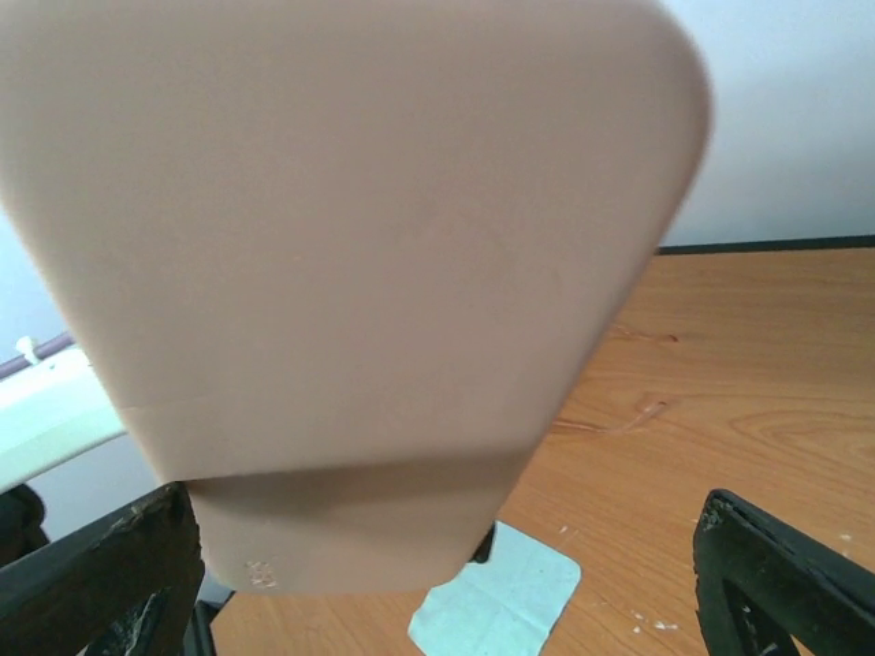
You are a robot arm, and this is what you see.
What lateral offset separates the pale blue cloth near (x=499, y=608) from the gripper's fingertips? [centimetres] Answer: right by 4.9
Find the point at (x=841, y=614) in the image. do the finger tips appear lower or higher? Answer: higher
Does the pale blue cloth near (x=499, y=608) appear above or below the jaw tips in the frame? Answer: below
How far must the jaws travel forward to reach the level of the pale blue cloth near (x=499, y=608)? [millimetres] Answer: 222
